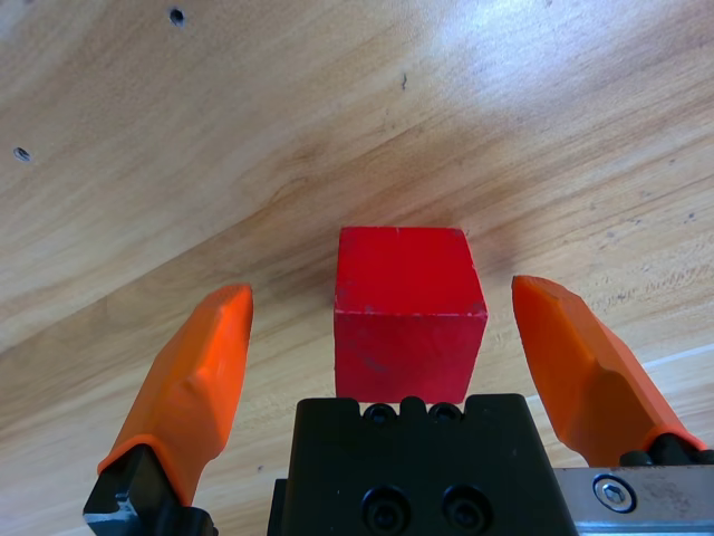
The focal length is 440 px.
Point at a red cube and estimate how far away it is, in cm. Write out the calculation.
Pixel: (409, 314)
Edges: (334, 314), (486, 314)
Span in the image = 486 - 334 = 152 px
Real span ≈ 3.8 cm
Distance = focal length * real span / span in the image = 440 * 3.8 / 152 = 11.0 cm
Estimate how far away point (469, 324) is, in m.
0.109
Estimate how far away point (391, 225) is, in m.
0.144
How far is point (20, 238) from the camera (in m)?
0.151
